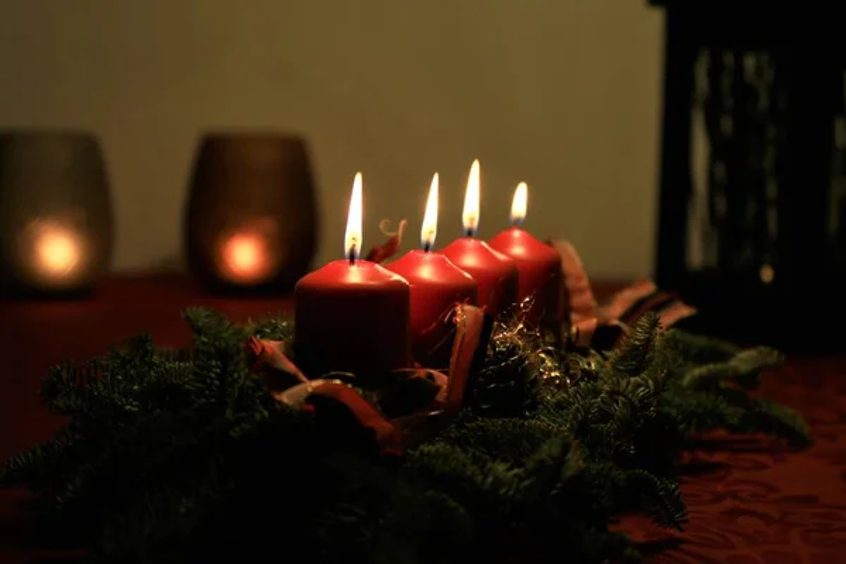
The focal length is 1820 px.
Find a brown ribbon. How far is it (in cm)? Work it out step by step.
Pixel: (364, 409)
Opposite edges: (271, 392), (468, 378)
Size in the image = √((468 - 271)² + (392 - 378)²) = 197 px
Real size ≈ 9.0 cm
Distance = focal length · real size / size in the image = 1820 · 9.0 / 197 = 83.1 cm
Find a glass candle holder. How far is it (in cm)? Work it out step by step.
Pixel: (251, 212)
Opposite edges: (247, 289), (254, 133)
Size in the image = √((254 - 247)² + (289 - 133)²) = 156 px
Real size ≈ 13.8 cm
Distance = focal length · real size / size in the image = 1820 · 13.8 / 156 = 161.0 cm
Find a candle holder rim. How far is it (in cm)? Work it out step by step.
Pixel: (251, 136)
Opposite edges: (199, 136), (305, 137)
Size in the image = √((305 - 199)² + (137 - 136)²) = 106 px
Real size ≈ 9.3 cm
Distance = focal length · real size / size in the image = 1820 · 9.3 / 106 = 159.7 cm
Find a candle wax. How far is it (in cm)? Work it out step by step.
Pixel: (433, 302)
Opposite edges: (432, 253), (436, 367)
Size in the image = √((436 - 432)² + (367 - 253)²) = 114 px
Real size ≈ 5.6 cm
Distance = focal length · real size / size in the image = 1820 · 5.6 / 114 = 89.4 cm
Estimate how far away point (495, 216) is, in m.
2.045
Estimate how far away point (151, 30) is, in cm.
193.4
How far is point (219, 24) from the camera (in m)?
1.949
